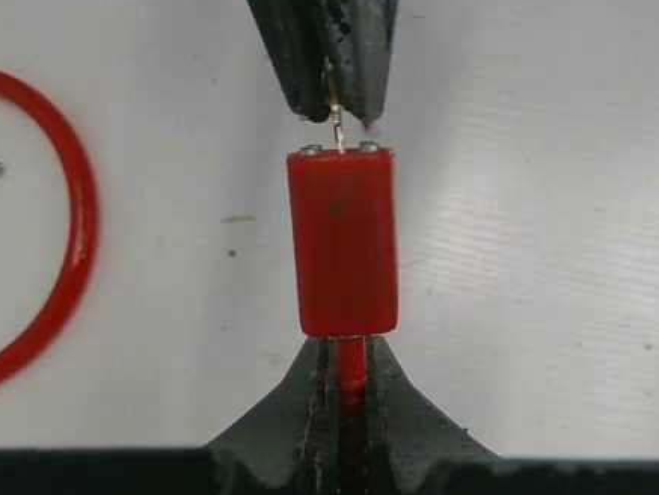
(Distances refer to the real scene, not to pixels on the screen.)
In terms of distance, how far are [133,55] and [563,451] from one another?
0.277 meters

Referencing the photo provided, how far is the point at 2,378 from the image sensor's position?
0.285 meters

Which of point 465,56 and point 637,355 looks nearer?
point 637,355

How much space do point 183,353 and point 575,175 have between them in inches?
7.78

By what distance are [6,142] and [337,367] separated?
26.9 cm

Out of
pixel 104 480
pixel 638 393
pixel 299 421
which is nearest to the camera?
pixel 104 480

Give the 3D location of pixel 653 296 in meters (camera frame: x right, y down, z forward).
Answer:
(0.141, 0.021, 0.250)

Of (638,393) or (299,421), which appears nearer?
(299,421)

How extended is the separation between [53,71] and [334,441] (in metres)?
0.292

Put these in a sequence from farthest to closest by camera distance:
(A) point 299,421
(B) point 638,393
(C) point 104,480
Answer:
(B) point 638,393 → (A) point 299,421 → (C) point 104,480

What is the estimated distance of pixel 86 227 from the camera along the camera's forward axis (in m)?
0.287

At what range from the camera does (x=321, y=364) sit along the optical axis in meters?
0.117

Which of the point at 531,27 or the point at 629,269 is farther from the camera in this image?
the point at 531,27

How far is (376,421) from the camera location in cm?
8.8

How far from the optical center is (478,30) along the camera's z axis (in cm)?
27.9

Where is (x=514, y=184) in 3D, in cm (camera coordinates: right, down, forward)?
(8.4, -2.8, 26.6)

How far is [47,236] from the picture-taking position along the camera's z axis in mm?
297

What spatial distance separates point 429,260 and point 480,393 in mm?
63

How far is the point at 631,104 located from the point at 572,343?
11.1 cm

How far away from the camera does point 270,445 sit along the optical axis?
78 millimetres

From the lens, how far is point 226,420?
0.271 meters

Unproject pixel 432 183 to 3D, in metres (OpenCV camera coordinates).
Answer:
(0.047, -0.029, 0.272)

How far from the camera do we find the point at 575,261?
0.844ft
